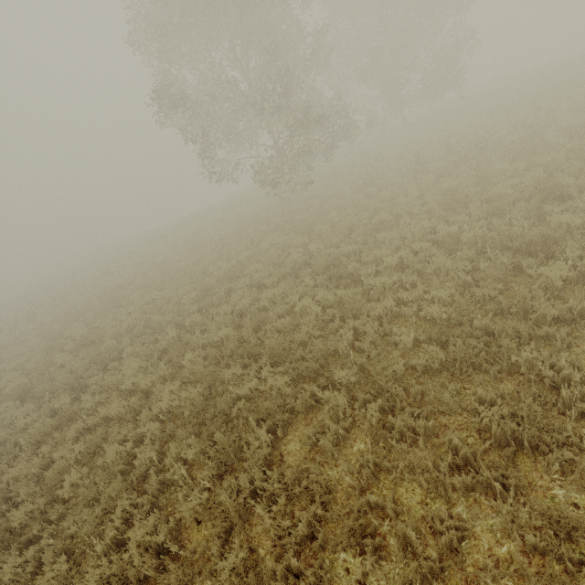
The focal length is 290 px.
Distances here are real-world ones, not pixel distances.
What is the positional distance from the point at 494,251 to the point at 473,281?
161 centimetres

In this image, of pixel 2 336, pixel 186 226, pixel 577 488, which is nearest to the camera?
pixel 577 488

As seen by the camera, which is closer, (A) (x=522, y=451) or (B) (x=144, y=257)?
(A) (x=522, y=451)

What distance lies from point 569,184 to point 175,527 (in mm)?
11345

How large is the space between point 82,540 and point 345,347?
5282 mm

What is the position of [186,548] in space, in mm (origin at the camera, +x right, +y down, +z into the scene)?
(-1493, 3626, 4137)

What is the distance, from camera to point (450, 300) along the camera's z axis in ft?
18.9

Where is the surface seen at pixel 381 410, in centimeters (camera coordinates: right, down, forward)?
(142, 188, 465)

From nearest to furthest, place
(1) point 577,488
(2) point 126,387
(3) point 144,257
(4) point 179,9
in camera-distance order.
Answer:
(1) point 577,488 < (2) point 126,387 < (4) point 179,9 < (3) point 144,257

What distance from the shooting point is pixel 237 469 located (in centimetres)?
488

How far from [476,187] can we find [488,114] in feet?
44.1

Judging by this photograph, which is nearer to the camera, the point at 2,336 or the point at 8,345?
the point at 8,345

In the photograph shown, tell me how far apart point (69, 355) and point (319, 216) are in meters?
11.7

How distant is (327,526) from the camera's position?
3705 millimetres

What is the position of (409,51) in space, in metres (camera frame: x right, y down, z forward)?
(8.85, -18.15, 22.05)

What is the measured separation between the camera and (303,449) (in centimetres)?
472

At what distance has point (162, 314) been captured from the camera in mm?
11422

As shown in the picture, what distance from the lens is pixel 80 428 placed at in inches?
278

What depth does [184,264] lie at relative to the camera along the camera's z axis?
1620 cm

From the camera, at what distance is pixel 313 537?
368 cm

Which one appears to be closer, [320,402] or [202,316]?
[320,402]

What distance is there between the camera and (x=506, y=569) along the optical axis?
9.32ft

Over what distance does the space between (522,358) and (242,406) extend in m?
4.61
